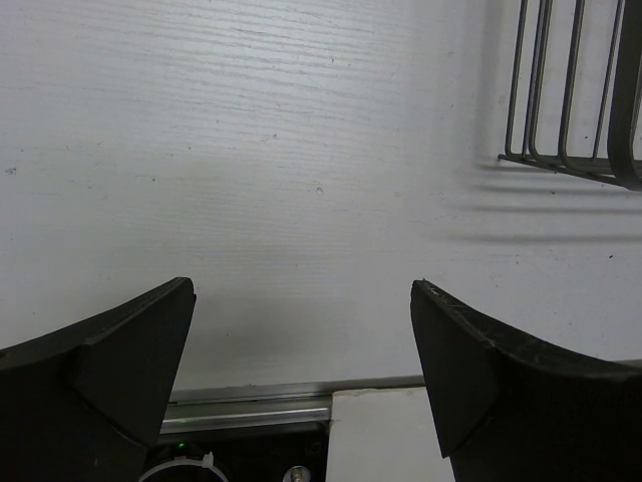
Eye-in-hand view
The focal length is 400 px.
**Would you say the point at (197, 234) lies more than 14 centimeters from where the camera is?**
yes

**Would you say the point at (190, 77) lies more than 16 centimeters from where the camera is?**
yes

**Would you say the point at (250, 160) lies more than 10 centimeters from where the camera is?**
yes

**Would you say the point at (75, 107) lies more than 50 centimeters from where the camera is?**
no

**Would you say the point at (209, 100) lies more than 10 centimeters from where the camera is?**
yes

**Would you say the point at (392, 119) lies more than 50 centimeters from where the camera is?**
no

